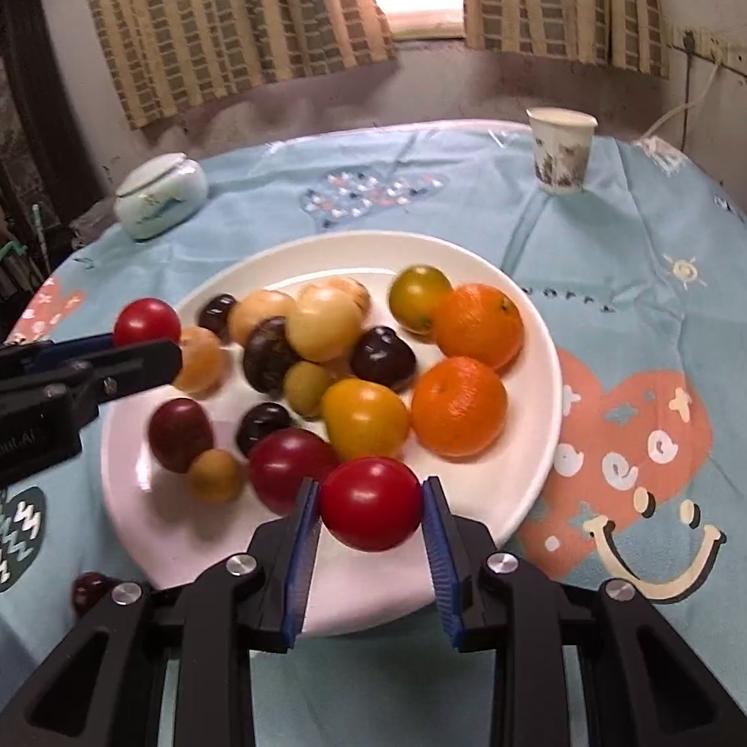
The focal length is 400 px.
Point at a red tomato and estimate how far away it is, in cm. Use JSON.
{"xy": [369, 502], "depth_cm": 10.7}
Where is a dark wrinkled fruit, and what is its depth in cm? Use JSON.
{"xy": [269, 417], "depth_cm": 18.9}
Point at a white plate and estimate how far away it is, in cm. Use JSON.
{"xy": [176, 537], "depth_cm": 17.4}
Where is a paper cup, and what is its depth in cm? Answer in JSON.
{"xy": [563, 135], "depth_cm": 28.5}
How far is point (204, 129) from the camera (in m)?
0.99
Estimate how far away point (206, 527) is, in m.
0.18
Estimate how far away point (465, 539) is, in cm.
8.9
